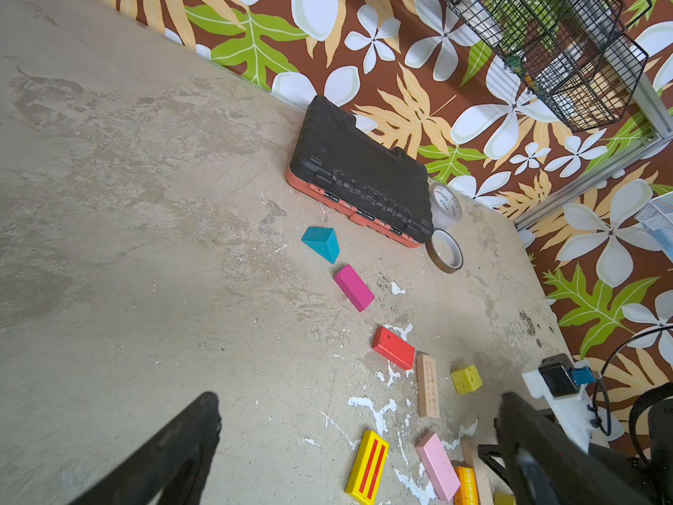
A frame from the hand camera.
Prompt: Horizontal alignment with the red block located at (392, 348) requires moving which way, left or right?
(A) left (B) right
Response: (B)

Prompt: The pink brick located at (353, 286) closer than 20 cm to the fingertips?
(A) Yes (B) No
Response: (B)

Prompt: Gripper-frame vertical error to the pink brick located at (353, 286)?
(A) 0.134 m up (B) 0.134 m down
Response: (B)

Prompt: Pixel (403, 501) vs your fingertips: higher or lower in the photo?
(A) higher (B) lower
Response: (B)

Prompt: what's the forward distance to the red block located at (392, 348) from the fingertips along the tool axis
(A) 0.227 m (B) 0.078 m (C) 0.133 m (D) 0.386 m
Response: (A)

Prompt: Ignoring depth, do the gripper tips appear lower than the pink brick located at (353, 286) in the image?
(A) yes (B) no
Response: (A)

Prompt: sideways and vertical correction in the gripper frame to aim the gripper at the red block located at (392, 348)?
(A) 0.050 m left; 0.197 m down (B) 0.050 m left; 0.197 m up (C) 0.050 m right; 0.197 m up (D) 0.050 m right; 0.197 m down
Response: (D)

